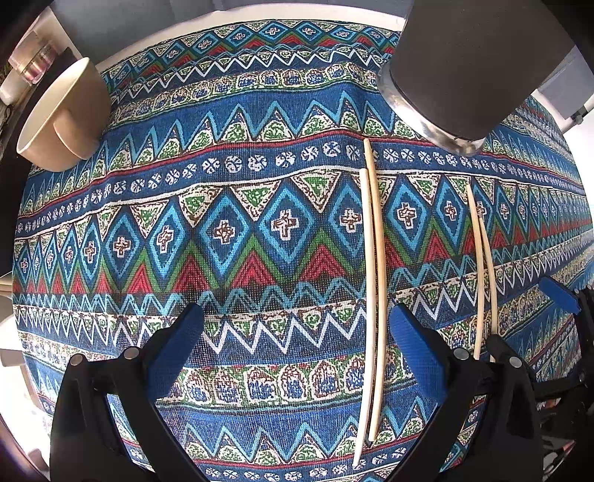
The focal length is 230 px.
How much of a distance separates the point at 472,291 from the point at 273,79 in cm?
17.5

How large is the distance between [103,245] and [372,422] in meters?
0.17

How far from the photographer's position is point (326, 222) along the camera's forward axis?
101 millimetres

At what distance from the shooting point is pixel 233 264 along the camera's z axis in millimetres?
97

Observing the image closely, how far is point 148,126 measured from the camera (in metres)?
0.11

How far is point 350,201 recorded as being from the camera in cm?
10.4

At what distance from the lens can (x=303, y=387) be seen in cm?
8.7

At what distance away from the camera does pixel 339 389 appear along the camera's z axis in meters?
0.09

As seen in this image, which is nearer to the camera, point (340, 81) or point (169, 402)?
point (169, 402)

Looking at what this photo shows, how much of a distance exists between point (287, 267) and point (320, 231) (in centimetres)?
2.1

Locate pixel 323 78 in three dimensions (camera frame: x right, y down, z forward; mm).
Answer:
(18, -106, 121)

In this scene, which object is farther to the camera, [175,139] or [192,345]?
[175,139]

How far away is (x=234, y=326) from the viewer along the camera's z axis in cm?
9.2

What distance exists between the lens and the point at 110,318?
85 mm

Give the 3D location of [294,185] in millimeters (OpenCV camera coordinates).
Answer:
(-1, -26, 104)

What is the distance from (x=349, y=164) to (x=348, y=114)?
0.04 meters
